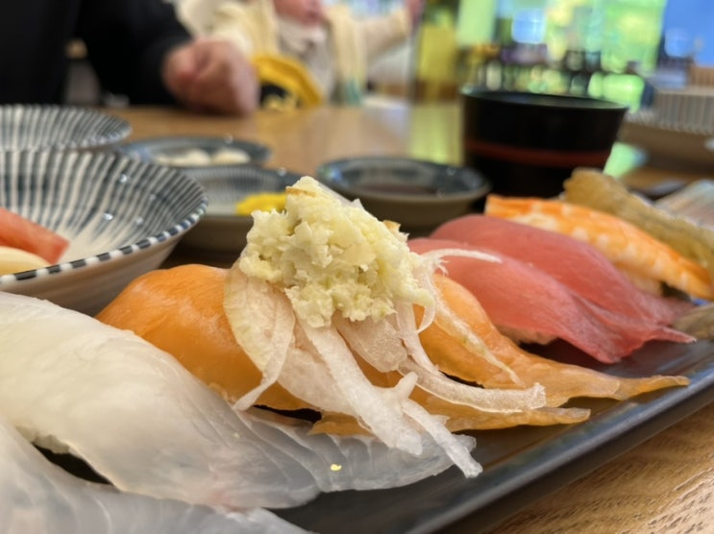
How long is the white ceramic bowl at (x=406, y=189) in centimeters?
9.3 centimetres
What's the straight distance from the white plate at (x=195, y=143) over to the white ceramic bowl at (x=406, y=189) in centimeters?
17.5 centimetres
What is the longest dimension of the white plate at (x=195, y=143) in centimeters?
9.9 centimetres
